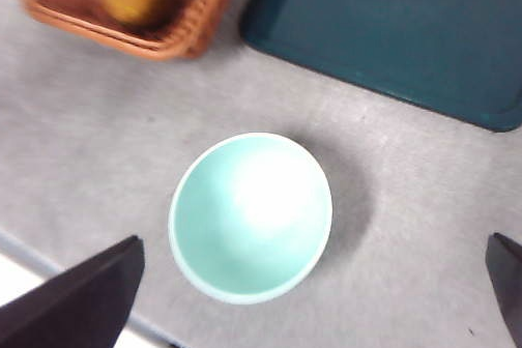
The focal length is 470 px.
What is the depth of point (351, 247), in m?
0.363
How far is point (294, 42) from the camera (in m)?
0.425
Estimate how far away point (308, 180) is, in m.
0.371
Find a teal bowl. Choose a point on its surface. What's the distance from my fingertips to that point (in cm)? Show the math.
Where the fingertips would meet: at (318, 249), depth ≈ 12.3 cm
Teal bowl: at (250, 216), depth ≈ 38.5 cm
Forward = object depth - fingertip depth = 38.5 - 12.3 = 26.2 cm
Right of the fingertips ≈ -5.4 cm
Down from the fingertips ≈ 3.6 cm
Distance = √(forward² + right² + down²) = √(26.2² + (-5.4)² + 3.6²) = 27.0 cm
